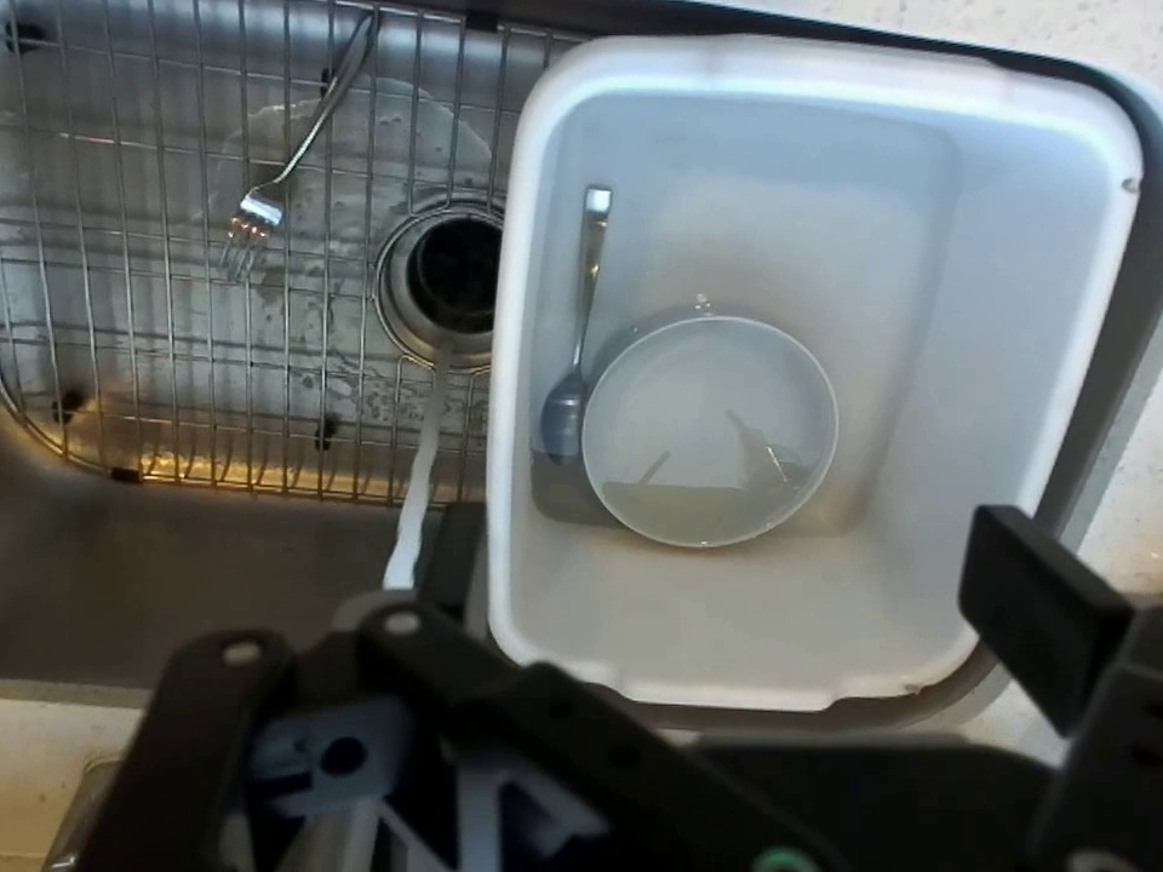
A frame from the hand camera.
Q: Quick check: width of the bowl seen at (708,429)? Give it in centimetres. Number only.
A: 17.6
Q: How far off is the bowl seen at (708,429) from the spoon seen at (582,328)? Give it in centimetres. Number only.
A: 11.4
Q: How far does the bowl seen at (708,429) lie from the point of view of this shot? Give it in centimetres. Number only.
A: 62.9
